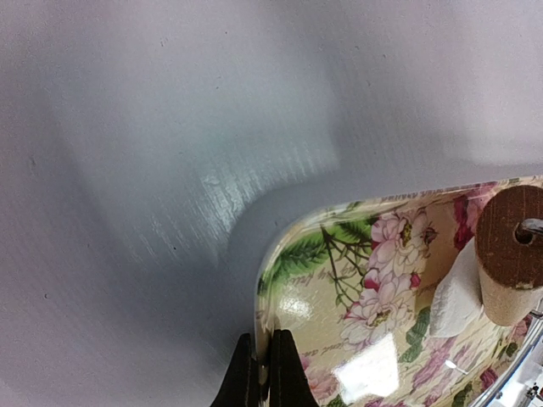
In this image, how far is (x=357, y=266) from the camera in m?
0.10

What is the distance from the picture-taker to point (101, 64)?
0.07 m

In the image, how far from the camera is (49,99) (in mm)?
63

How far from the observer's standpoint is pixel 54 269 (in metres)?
0.07

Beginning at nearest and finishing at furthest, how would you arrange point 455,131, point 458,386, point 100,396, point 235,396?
point 235,396 < point 100,396 < point 455,131 < point 458,386

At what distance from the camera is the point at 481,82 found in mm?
117

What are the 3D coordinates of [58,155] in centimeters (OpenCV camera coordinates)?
(-5.8, -1.2, 6.6)

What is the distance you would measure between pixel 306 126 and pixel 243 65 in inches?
1.08

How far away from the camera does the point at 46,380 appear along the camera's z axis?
0.07 meters

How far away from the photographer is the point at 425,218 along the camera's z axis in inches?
4.29

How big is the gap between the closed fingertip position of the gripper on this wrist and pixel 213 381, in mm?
27

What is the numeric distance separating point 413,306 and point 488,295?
36mm

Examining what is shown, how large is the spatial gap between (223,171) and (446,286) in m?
0.11

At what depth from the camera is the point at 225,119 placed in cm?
8.0

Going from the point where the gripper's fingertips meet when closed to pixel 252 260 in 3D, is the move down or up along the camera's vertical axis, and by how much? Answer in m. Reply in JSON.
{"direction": "up", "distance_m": 0.032}

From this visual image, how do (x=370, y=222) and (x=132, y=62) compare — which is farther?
(x=370, y=222)

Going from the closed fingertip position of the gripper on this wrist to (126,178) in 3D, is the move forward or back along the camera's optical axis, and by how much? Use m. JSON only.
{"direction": "back", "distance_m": 0.020}

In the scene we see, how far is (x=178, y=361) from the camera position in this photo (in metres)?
0.09

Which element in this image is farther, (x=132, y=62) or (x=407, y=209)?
(x=407, y=209)

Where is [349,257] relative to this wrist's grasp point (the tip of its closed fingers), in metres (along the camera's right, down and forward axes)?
(0.030, -0.031, 0.005)

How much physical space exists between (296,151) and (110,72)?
0.198 feet

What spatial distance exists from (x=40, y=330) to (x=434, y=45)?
193 millimetres

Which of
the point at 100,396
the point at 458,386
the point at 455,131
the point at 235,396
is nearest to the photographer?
the point at 235,396

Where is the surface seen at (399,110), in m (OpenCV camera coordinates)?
(0.052, -0.034, 0.100)

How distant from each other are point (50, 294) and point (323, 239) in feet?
0.30

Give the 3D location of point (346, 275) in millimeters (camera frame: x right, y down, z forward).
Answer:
(30, 28, 99)
